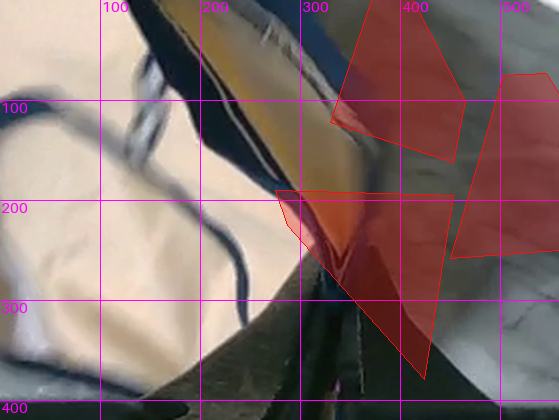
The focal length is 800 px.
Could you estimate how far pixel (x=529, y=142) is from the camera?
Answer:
approximately 15.2 cm
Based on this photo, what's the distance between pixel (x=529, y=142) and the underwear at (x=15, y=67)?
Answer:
approximately 14.6 cm
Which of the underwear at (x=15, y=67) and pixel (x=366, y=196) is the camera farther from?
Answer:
the underwear at (x=15, y=67)
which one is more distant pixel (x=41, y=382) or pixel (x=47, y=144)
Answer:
pixel (x=41, y=382)
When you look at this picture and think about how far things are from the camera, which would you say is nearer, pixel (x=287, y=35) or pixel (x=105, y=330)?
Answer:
pixel (x=287, y=35)
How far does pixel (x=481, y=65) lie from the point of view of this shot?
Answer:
approximately 15.1 cm
